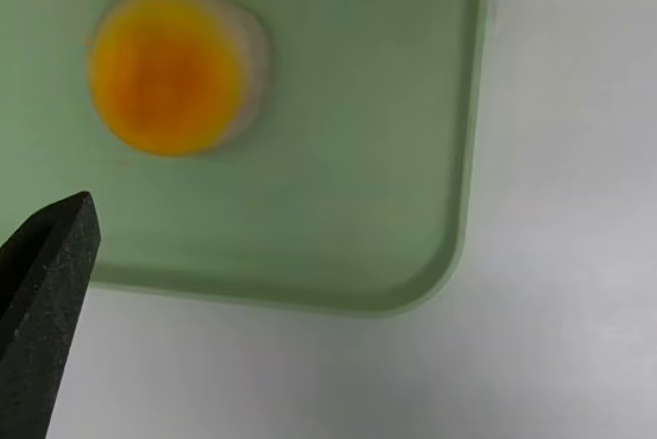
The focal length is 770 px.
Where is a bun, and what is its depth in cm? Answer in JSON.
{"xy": [175, 73], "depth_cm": 25.1}
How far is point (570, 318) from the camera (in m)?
0.290
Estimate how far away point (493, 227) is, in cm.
28.7
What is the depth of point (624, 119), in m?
0.270
